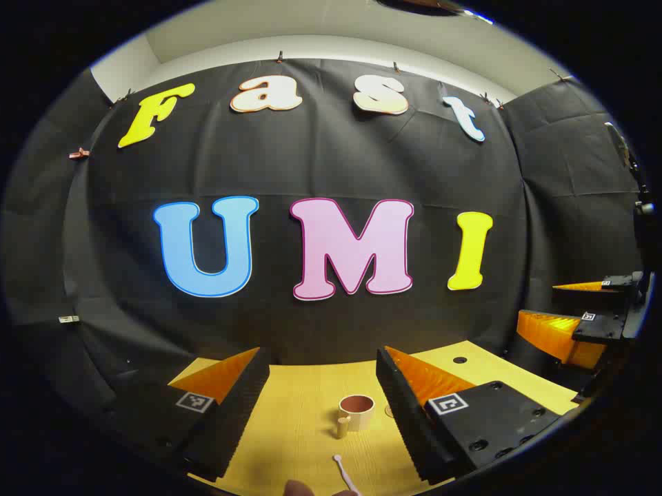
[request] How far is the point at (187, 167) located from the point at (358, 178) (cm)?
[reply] Approx. 50.7 centimetres.
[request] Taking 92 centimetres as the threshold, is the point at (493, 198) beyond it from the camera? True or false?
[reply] False.
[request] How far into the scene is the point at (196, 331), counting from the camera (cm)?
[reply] Approx. 56.6 centimetres.
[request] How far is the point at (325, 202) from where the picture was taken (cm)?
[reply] Approx. 58.1 centimetres.
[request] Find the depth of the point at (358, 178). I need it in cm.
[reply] Approx. 59.4 centimetres.
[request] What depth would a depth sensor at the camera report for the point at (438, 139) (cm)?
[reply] Approx. 61.6 centimetres.
